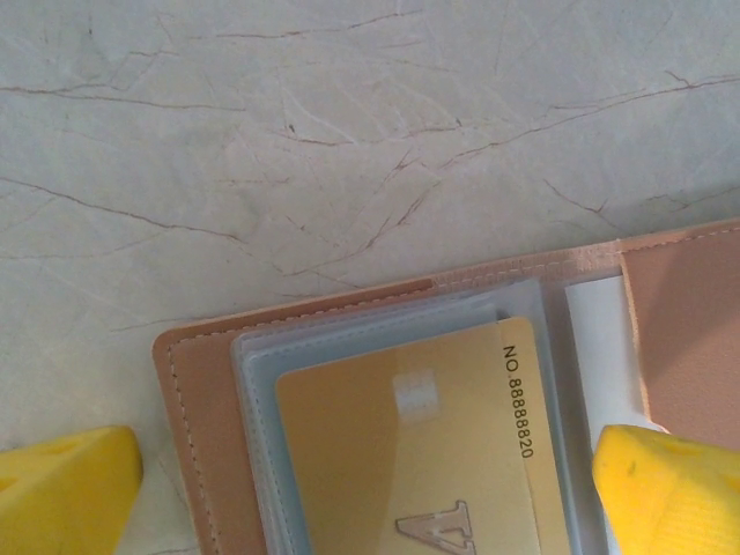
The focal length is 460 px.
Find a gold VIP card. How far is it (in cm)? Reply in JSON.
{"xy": [407, 444], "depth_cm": 9.1}
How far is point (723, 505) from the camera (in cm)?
6.2
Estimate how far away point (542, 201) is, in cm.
10.6
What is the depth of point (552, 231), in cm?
10.7
